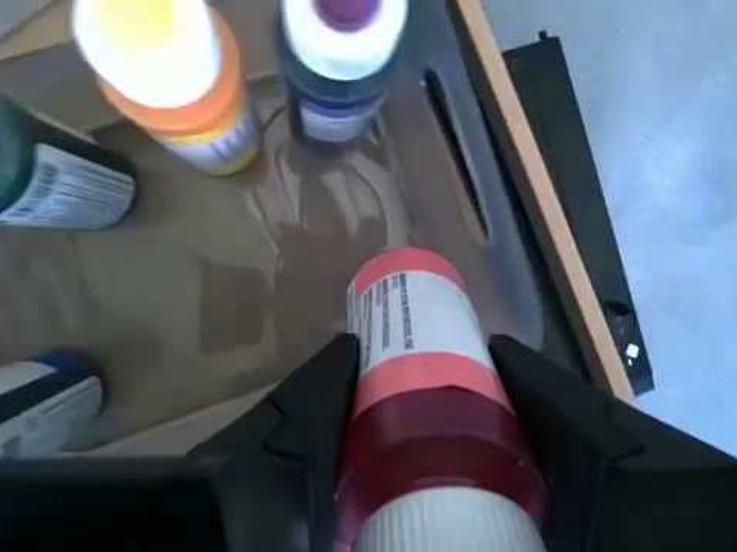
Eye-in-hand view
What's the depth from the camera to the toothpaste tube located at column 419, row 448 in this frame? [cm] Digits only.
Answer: not found
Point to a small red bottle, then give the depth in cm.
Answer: column 412, row 345, 8.7 cm
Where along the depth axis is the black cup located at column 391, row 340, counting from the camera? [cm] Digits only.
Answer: no black cup visible
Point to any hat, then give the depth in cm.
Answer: no hat in this image
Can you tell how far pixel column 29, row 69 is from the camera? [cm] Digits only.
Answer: 19.7
